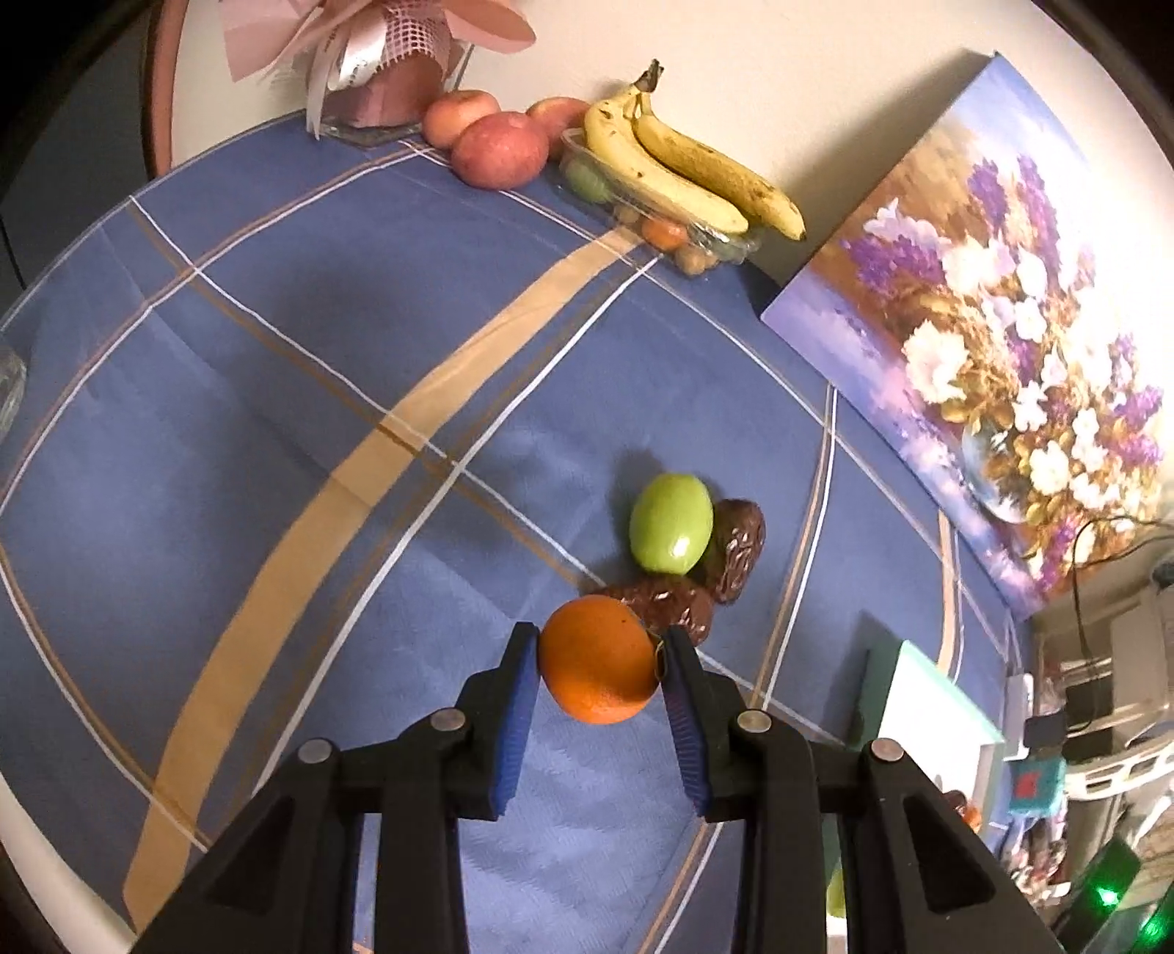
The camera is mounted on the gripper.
Assess: is the green fruit seen at [670, 525] narrow enough for a finger spread of 9cm?
=> Yes.
For a robot that picked up the blue cloth seen at [373, 289], which way would it carry it to reach the green fruit seen at [670, 525], left or right in the frame?
=> Right.
If the robot picked up the orange seen at [596, 657], would it need to carry it left or right to reach the blue cloth seen at [373, 289]?
=> Left.
Direction check: does moving the green fruit seen at [670, 525] to the flower painting mean going left or right in the image?
=> Right.
Tell me whether the blue cloth seen at [373, 289] has to head closer to the camera or farther from the camera to reach the orange seen at [596, 657].
=> Closer.
With the gripper camera view in mind, would the orange seen at [596, 657] be narrower than 6cm?
=> Yes.
would the flower painting travel farther from the camera or closer to it on its way to the orange seen at [596, 657]?
=> Closer.
